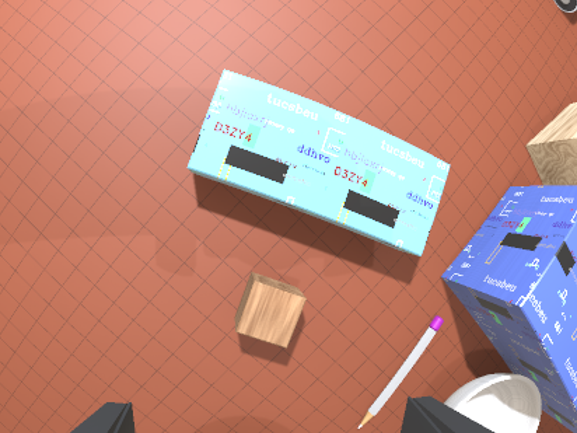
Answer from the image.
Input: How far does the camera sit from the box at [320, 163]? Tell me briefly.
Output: The camera is separated from the box at [320, 163] by 189 mm.
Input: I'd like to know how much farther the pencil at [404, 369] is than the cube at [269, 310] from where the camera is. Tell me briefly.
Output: The front-to-back separation from the cube at [269, 310] back to the pencil at [404, 369] is 38 mm.
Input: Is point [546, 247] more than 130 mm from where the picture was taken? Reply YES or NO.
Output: YES
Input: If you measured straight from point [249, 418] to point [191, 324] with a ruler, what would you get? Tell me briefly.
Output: Going straight from point [249, 418] to point [191, 324] covers 73 mm.
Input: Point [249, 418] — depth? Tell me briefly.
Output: In camera coordinates, point [249, 418] has a depth of 218 mm.
